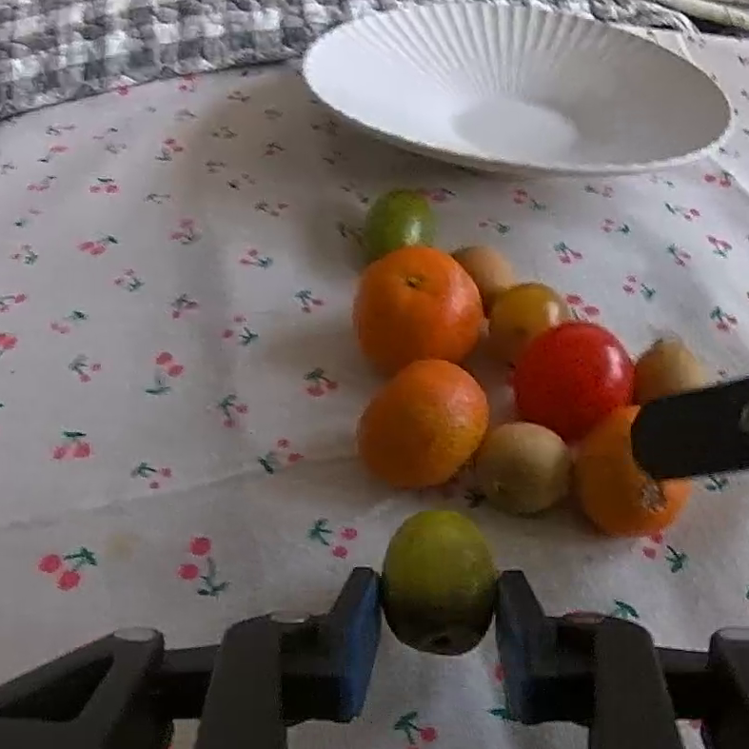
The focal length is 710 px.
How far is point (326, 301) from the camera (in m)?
0.258
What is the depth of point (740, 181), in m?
0.338
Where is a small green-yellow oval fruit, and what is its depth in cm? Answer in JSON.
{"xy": [438, 581], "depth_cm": 14.2}
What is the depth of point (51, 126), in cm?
35.1
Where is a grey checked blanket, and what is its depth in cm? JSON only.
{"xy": [115, 7], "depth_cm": 36.0}
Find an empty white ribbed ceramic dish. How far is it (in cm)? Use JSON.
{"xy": [409, 56], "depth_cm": 36.2}
